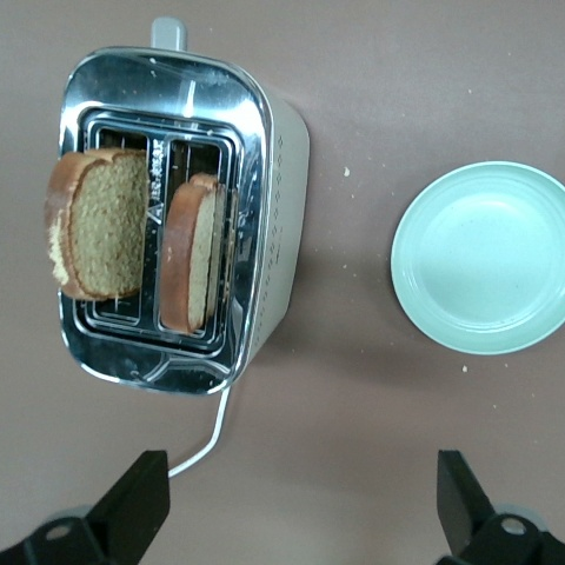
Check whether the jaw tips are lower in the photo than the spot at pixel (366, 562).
No
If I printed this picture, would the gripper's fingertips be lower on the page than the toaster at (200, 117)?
Yes
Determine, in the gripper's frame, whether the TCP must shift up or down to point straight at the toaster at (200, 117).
Up
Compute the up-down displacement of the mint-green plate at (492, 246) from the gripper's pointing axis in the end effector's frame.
7.7 cm up
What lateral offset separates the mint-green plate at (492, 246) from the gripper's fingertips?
17.6 cm right
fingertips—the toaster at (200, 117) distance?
About 23.5 cm
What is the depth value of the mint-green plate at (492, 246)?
About 47.5 cm
